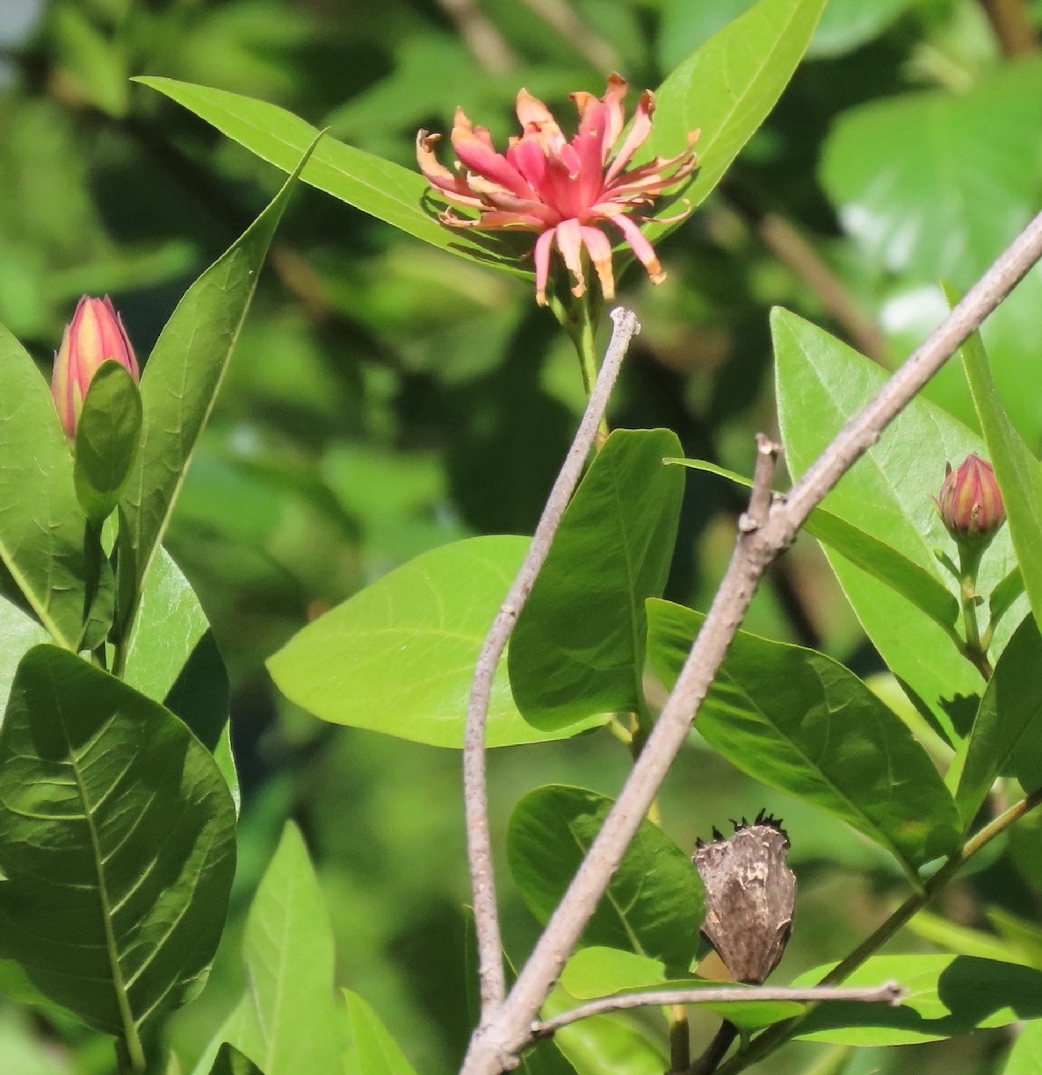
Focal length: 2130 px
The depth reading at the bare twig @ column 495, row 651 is 37 centimeters.
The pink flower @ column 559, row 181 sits 43 centimeters from the camera.
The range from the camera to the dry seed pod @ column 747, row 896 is 39 centimeters.
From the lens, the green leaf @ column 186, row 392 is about 40 centimeters away.
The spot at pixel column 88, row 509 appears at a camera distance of 39 centimeters.
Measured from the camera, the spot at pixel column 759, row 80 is 44 centimeters away.
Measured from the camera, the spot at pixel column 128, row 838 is 38 centimeters away.
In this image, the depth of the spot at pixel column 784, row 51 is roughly 44 centimeters.
